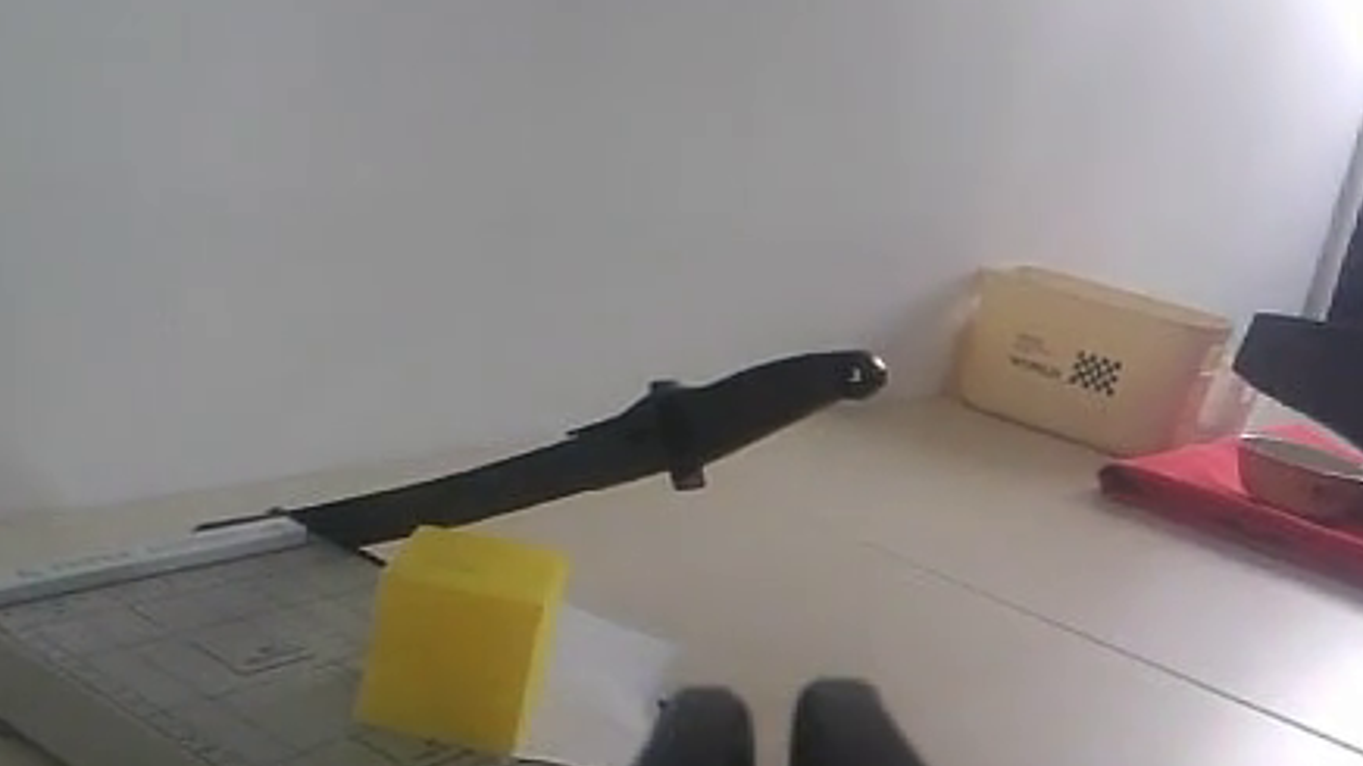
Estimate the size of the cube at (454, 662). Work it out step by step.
Actual size ≈ 8.0 cm
Opposite edges: (438, 738), (482, 536)
Size in pixels = sqrt((482 - 438)^2 + (738 - 536)^2) = 207 px
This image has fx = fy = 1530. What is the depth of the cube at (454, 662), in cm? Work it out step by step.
Distance = focal length * actual size / size in pixels = 1530 * 8.0 / 207 = 59.1 cm
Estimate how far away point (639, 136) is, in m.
1.03
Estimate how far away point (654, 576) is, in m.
0.87
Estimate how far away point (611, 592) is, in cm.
83.4
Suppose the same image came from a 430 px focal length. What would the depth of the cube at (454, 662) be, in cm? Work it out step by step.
Distance = focal length * actual size / size in pixels = 430 * 8.0 / 207 = 16.6 cm
